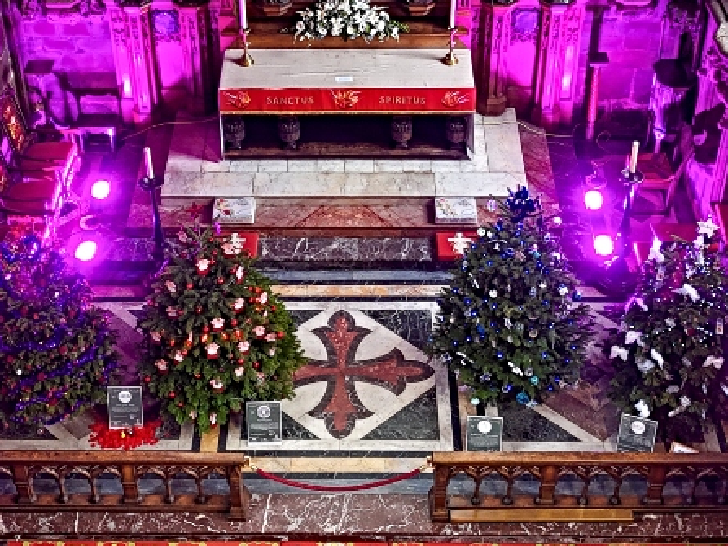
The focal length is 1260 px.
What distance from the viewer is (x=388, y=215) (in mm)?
16382

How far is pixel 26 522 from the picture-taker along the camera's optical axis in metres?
12.3

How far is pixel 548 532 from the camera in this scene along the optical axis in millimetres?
12300

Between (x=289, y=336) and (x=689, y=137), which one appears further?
(x=689, y=137)

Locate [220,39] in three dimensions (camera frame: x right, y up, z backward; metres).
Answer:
(-1.94, 3.16, -17.04)

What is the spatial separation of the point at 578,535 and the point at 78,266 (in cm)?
699

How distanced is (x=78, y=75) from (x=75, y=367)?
6868 mm

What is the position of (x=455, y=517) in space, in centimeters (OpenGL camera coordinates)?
(89, -239, -1232)

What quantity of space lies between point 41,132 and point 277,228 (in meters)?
4.12

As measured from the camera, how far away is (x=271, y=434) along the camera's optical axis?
13061 millimetres

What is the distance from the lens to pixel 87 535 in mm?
12204

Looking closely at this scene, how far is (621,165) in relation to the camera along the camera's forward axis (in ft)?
57.6

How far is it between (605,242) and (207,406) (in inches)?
211

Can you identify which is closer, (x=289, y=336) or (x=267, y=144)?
(x=289, y=336)

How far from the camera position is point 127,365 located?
1415 centimetres

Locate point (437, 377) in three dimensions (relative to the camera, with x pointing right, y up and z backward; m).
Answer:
(0.82, -1.17, -14.12)

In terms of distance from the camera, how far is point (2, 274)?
1242cm

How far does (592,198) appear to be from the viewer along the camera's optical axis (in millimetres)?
15916

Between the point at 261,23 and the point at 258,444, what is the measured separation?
257 inches

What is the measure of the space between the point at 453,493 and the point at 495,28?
732 cm
